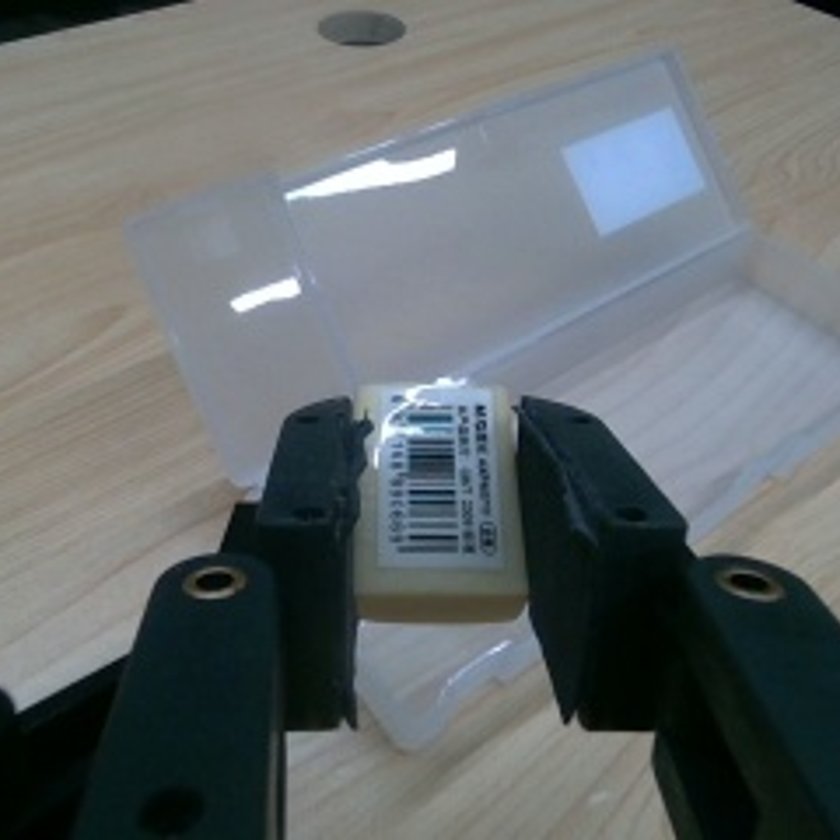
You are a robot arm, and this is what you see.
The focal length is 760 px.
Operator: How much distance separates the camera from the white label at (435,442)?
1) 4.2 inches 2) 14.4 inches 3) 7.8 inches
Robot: 1) 4.2 inches
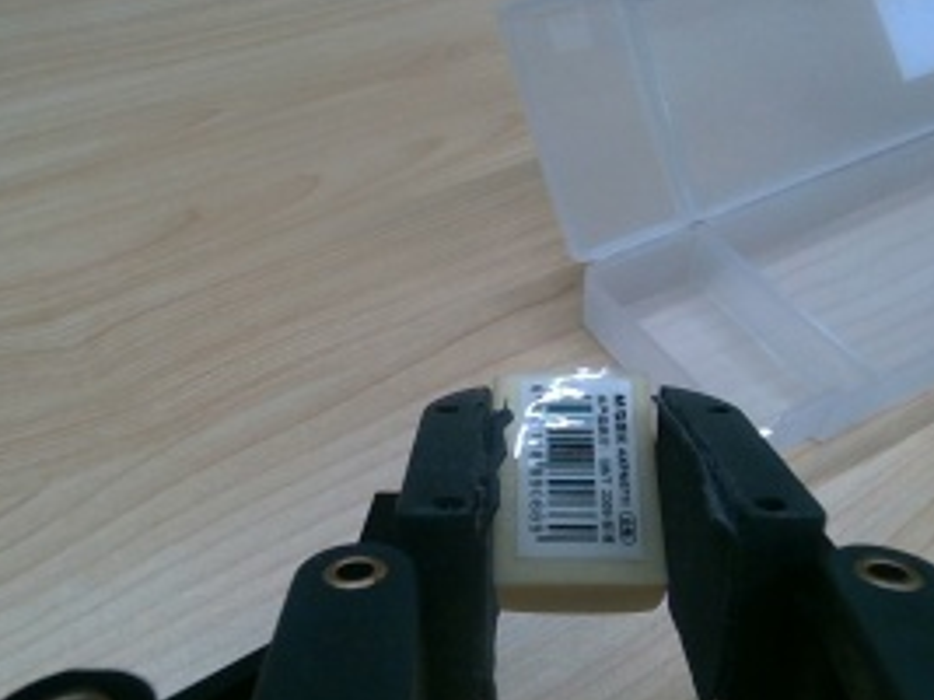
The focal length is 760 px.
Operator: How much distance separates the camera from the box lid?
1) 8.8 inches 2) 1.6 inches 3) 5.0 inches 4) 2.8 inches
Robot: 1) 8.8 inches
